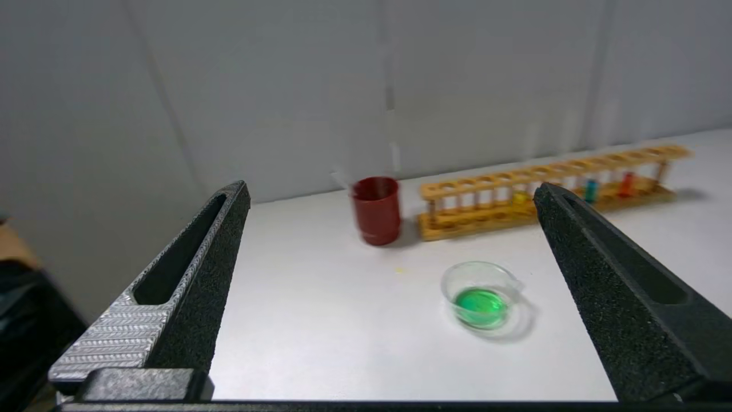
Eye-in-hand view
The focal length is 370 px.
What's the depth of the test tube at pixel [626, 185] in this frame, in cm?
About 57.4 cm

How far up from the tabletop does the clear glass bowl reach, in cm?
About 2.6 cm

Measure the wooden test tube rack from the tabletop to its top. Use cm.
About 8.5 cm

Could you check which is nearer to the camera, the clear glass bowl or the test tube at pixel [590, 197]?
The clear glass bowl

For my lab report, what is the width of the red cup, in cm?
About 7.0 cm

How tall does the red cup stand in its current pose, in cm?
About 7.9 cm

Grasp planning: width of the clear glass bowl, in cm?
About 9.9 cm

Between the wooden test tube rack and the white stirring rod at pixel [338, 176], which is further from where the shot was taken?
The white stirring rod

